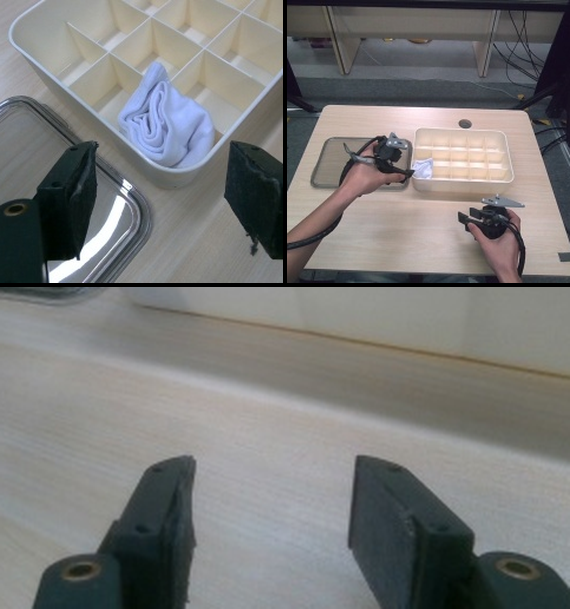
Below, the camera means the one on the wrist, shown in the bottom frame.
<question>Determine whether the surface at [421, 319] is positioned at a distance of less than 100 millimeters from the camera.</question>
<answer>no</answer>
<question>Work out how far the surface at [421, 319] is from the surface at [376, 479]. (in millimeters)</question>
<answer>roughly 97 millimeters</answer>
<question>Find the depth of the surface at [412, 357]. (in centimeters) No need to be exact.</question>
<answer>roughly 18 centimeters</answer>
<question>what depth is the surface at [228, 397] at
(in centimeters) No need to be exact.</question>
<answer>roughly 19 centimeters</answer>
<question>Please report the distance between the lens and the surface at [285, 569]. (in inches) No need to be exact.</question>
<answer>roughly 6 inches</answer>
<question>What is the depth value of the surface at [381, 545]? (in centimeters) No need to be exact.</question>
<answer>roughly 8 centimeters</answer>
